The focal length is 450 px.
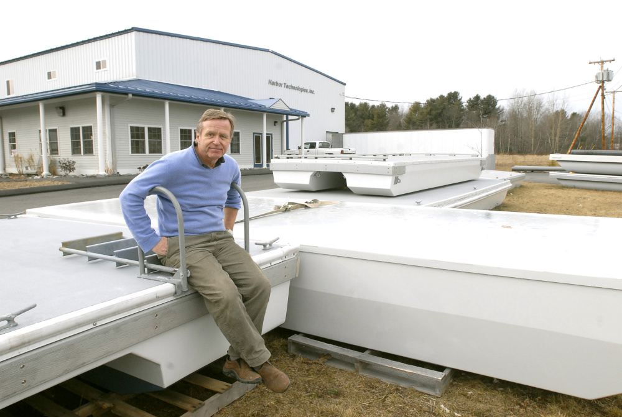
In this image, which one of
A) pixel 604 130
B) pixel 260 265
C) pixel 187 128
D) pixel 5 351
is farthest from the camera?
pixel 604 130

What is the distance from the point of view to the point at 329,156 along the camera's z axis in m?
7.10

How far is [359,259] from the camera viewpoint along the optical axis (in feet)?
9.53

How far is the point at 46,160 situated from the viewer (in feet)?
55.5

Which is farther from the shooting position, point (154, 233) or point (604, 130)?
point (604, 130)

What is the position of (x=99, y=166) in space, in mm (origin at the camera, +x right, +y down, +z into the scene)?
(-7599, -1500, 16141)

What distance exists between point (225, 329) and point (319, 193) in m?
4.87

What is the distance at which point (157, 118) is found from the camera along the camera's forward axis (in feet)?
60.9

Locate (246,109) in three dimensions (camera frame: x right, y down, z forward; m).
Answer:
(-2.99, -4.59, 20.81)

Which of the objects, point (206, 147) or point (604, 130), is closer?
point (206, 147)

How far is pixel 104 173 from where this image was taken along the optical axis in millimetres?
16250

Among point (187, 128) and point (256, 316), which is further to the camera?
point (187, 128)

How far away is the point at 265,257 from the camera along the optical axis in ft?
8.93

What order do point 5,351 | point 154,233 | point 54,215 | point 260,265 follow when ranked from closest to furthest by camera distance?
point 5,351, point 154,233, point 260,265, point 54,215

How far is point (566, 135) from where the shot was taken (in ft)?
163

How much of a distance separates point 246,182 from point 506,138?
1809 inches

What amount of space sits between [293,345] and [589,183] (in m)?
14.3

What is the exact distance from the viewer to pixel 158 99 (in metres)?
17.4

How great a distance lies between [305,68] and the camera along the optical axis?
30.4 m

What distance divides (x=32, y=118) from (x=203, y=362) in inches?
854

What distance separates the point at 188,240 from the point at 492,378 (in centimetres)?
207

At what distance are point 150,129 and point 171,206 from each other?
17.3 metres

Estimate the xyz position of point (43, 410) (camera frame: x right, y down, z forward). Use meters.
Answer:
(-1.42, 1.07, 2.38)
